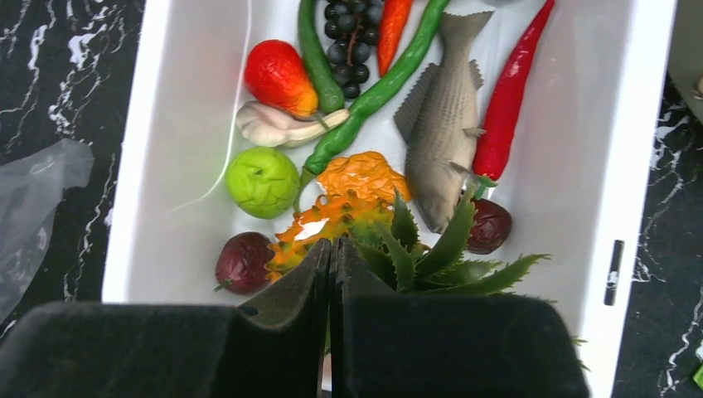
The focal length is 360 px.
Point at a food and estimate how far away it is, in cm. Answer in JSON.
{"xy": [262, 178], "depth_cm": 30.8}
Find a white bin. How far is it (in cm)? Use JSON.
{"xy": [569, 191], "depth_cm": 23.7}
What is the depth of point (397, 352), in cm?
3.3
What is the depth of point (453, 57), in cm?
32.9
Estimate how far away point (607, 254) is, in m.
0.202
